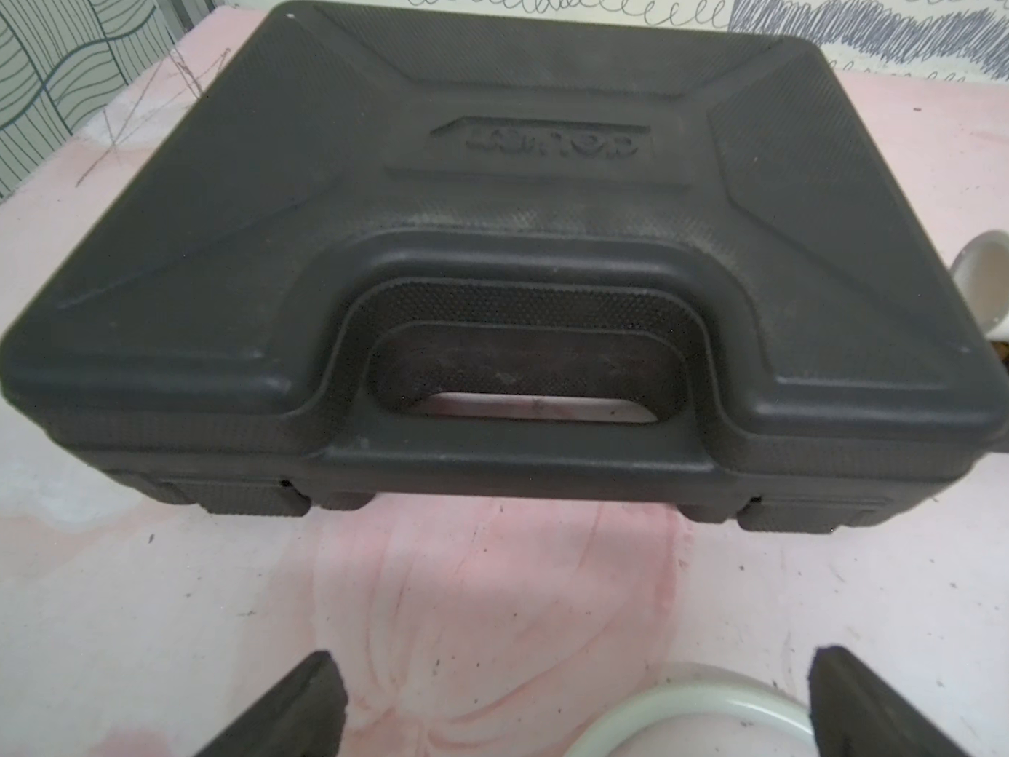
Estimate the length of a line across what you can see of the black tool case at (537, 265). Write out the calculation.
Physical size ~ 21.6 cm
Endpoints: (74, 251), (949, 279)
Size in pixels = sqrt((949 - 74)**2 + (279 - 251)**2) = 875 px
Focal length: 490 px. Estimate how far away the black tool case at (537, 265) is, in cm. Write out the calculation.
Distance = focal length * physical size / size in pixels = 490 * 21.6 / 875 = 12.1 cm
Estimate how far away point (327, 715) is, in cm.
9.1
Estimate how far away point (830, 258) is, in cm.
12.7
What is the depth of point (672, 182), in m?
0.14
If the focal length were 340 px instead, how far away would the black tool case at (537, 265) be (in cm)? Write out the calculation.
Distance = focal length * physical size / size in pixels = 340 * 21.6 / 875 = 8.4 cm
